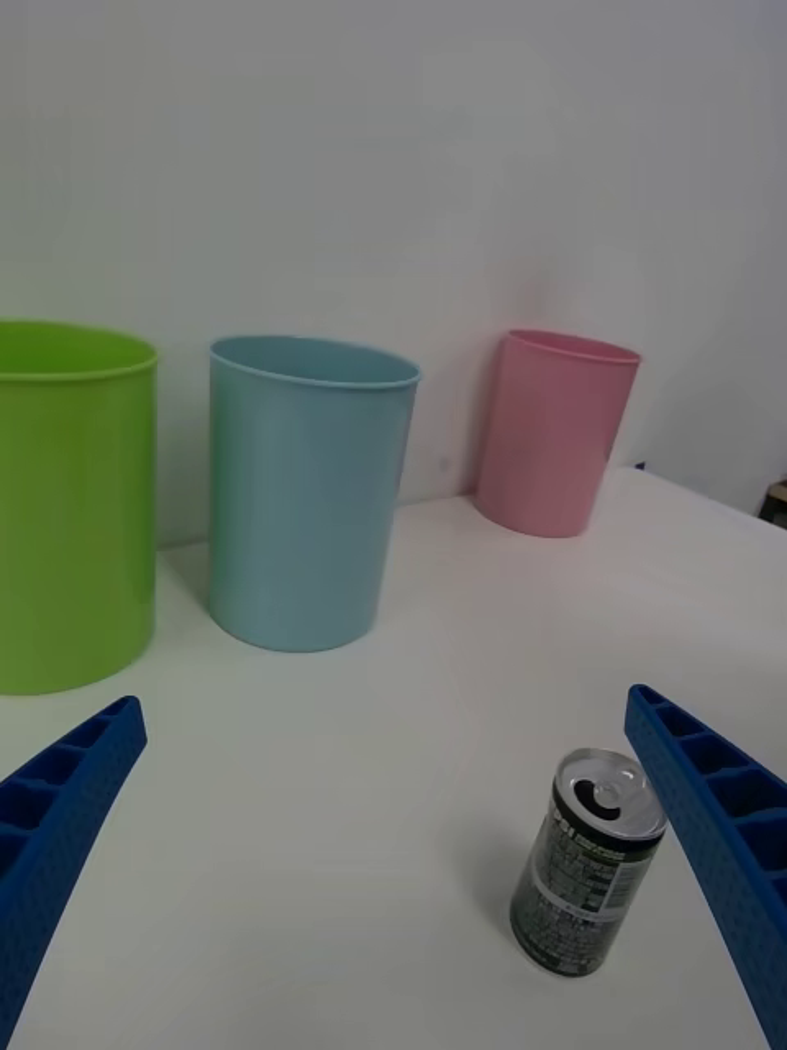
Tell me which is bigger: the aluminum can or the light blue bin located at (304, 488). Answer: the light blue bin
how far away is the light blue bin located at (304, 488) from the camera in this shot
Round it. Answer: 18 inches
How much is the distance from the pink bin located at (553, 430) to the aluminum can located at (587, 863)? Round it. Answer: 21 inches
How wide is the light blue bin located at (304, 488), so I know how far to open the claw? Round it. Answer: 6 inches
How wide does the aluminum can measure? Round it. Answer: 2 inches
